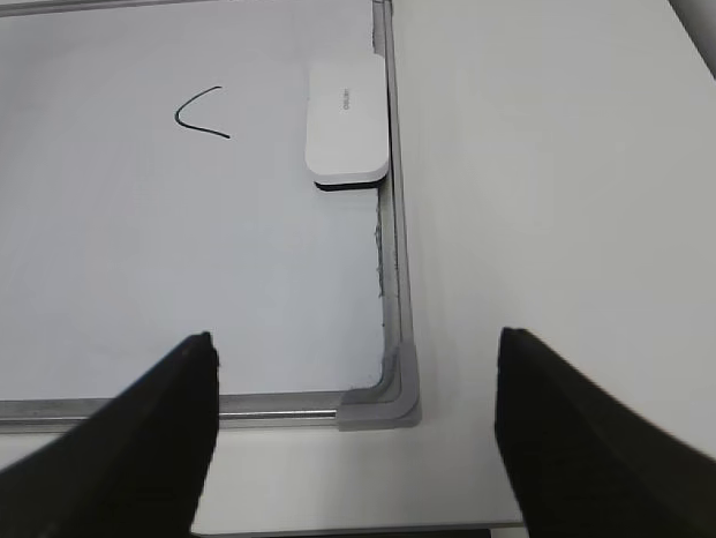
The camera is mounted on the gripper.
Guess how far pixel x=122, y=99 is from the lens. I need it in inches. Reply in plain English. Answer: In this image, the depth of pixel x=122, y=99 is roughly 19.7 in.
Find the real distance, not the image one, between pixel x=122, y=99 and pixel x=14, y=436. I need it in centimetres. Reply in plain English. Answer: Pixel x=122, y=99 and pixel x=14, y=436 sit about 29.5 cm from each other.
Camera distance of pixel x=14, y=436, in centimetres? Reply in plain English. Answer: In this image, the depth of pixel x=14, y=436 is roughly 34.2 cm.
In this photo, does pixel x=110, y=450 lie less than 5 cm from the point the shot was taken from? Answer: no
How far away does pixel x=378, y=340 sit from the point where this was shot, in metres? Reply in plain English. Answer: The camera is separated from pixel x=378, y=340 by 0.350 m.
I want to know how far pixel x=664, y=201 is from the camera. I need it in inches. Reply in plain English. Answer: From the lens, pixel x=664, y=201 is about 15.9 in away.
